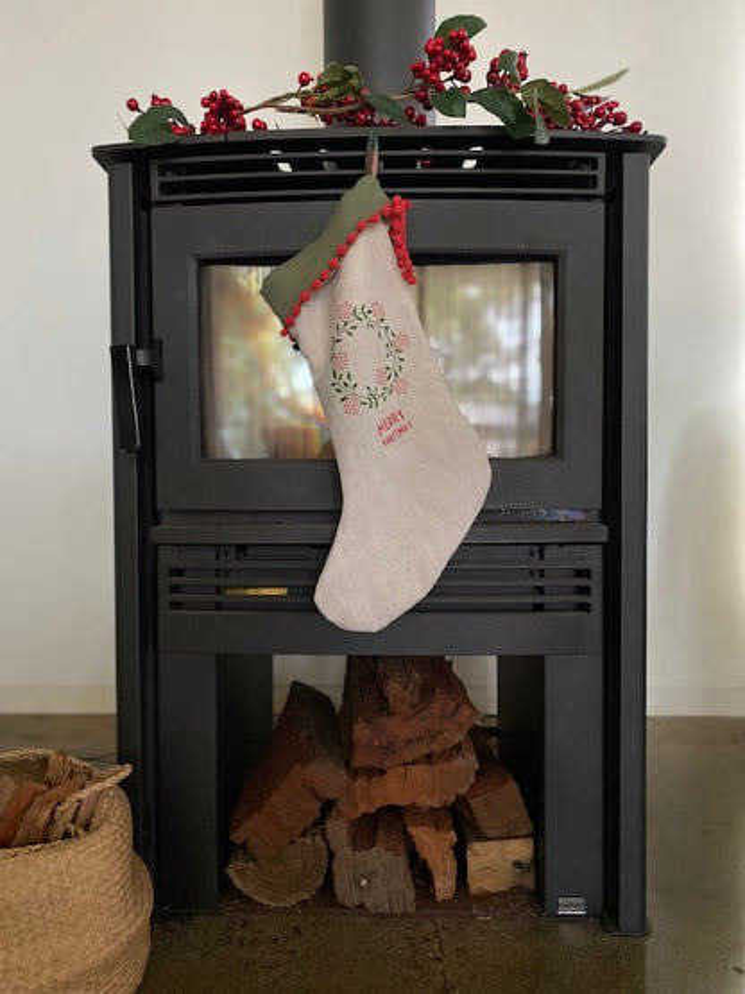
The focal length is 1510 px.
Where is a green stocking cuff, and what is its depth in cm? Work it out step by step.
Pixel: (333, 248)
Opposite edges: (271, 307), (400, 197)
Span in pixels = sqrt((400 - 271)^2 + (307 - 197)^2) = 170 px
Physical span ≈ 18.0 cm
Distance = focal length * physical span / span in pixels = 1510 * 18.0 / 170 = 159.9 cm
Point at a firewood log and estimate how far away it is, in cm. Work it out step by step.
Pixel: (291, 776)
Opposite edges: (255, 856), (326, 697)
Span in pixels = sqrt((326 - 255)^2 + (856 - 697)^2) = 174 px
Physical span ≈ 20.2 cm
Distance = focal length * physical span / span in pixels = 1510 * 20.2 / 174 = 175.3 cm
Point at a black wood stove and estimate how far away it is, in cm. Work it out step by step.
Pixel: (282, 500)
Opposite edges: (353, 135), (547, 908)
Span in pixels = sqrt((547 - 353)^2 + (908 - 135)^2) = 797 px
Physical span ≈ 88.3 cm
Distance = focal length * physical span / span in pixels = 1510 * 88.3 / 797 = 167.3 cm
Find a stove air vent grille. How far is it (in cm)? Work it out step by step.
Pixel: (398, 167)
Opposite edges: (151, 171), (602, 163)
Span in pixels = sqrt((602 - 151)^2 + (171 - 163)^2) = 451 px
Physical span ≈ 49.6 cm
Distance = focal length * physical span / span in pixels = 1510 * 49.6 / 451 = 166.1 cm
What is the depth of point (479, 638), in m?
1.658
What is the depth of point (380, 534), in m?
1.614
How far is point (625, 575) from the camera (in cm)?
165.3
